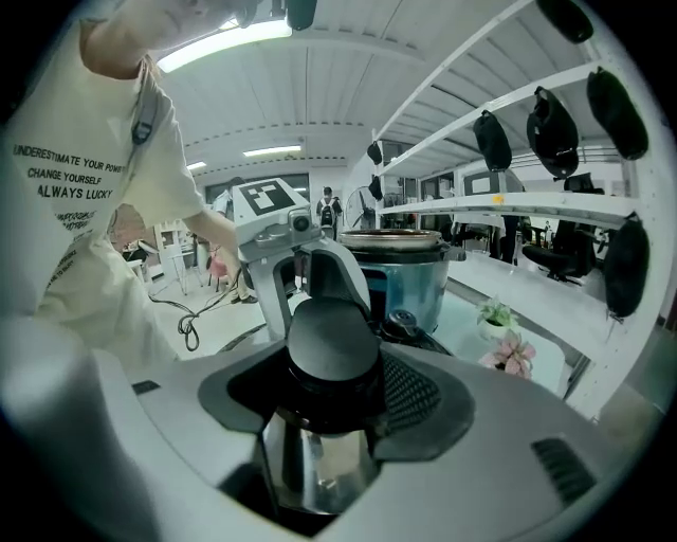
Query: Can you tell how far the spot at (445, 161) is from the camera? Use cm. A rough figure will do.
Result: 108cm
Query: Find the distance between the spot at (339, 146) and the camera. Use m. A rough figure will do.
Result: 3.57m
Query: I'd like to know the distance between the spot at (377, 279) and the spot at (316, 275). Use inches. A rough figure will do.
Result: 4in
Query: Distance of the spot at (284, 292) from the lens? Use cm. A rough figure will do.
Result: 14cm
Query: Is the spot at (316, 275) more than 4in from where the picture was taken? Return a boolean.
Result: True
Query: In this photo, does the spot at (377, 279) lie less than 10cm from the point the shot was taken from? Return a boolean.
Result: False
